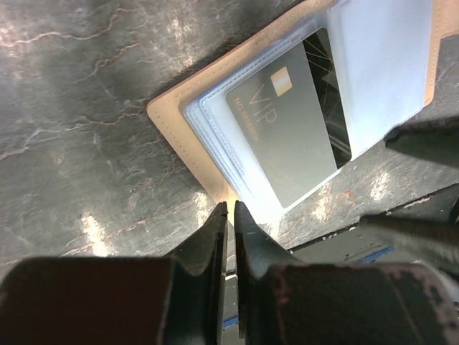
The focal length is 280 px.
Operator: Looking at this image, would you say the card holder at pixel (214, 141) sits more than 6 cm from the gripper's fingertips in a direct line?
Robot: no
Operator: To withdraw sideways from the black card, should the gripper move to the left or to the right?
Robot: left
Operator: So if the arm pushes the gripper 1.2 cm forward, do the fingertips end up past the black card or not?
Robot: no
